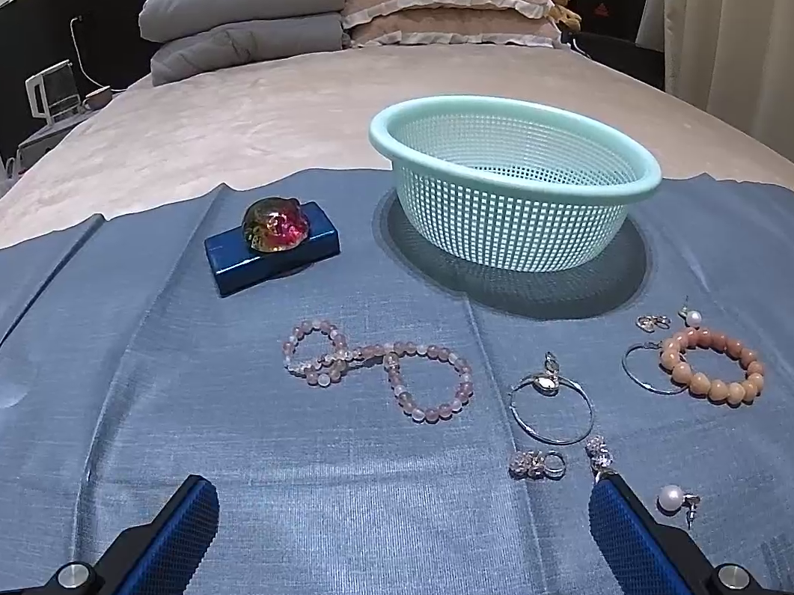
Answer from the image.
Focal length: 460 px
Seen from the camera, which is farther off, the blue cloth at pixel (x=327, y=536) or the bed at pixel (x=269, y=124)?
Looks like the bed.
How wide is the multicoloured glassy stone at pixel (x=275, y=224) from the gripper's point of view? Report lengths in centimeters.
I'd estimate 4.4cm.
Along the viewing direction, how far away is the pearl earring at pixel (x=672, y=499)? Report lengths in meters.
Close to 0.171m.
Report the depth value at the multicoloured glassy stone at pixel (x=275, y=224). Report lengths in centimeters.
28.6cm from the camera.
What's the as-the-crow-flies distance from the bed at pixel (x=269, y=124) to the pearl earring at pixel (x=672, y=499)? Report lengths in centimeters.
Looks like 61.8cm.
